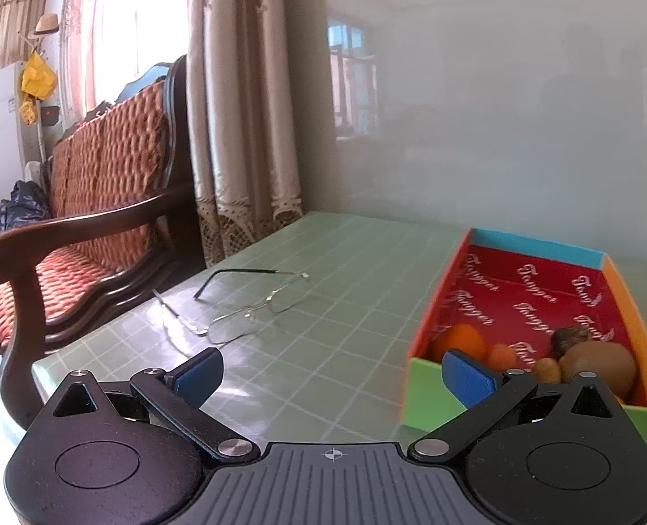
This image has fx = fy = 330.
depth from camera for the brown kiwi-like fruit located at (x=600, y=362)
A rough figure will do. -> 16 cm.
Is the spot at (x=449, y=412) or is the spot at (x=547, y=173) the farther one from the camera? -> The spot at (x=547, y=173).
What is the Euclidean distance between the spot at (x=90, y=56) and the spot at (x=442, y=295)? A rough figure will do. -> 208 cm.
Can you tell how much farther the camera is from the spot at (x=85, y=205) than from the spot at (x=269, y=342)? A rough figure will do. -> 75 cm.
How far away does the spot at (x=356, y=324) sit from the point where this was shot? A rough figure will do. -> 31 cm.
